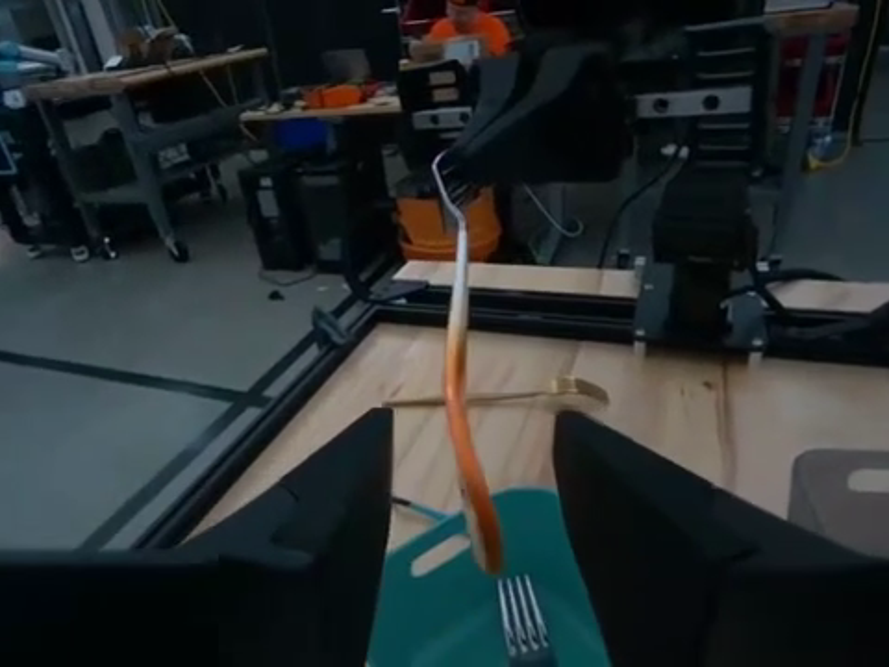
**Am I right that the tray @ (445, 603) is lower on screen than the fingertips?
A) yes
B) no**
A)

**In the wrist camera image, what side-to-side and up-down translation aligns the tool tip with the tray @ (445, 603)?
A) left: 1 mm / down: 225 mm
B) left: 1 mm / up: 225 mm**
A)

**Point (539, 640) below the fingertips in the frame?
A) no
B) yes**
B)

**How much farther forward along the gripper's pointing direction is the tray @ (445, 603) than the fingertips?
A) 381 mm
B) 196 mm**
B)

